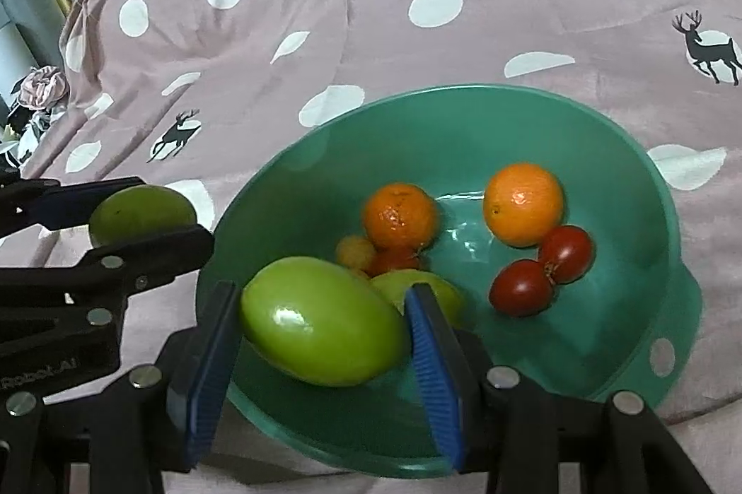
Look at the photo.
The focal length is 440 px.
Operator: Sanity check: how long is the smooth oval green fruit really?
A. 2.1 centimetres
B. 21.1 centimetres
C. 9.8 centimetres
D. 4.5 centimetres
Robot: D
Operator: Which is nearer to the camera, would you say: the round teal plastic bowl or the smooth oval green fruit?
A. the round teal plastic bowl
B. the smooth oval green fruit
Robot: B
